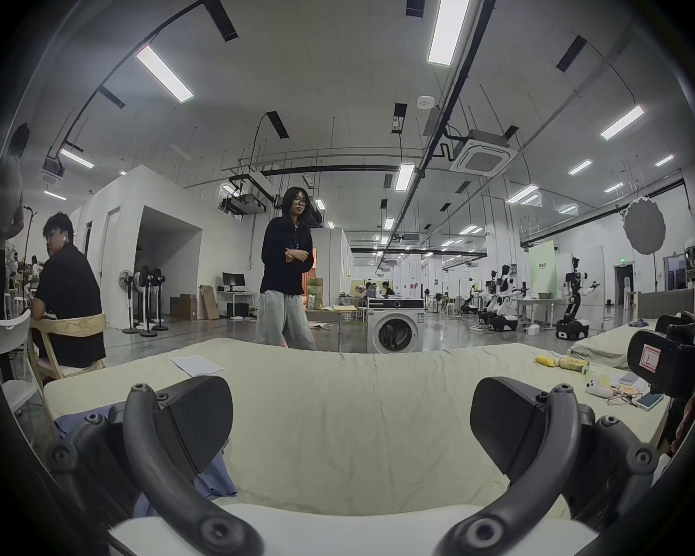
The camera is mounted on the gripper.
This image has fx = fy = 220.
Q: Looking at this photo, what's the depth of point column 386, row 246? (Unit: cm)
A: About 865.6 centimeters.
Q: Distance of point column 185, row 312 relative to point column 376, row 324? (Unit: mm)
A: About 4804 millimeters.
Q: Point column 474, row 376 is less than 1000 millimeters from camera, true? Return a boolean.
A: True
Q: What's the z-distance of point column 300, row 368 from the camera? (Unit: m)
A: About 0.871 meters.
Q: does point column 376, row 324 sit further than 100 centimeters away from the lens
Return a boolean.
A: True
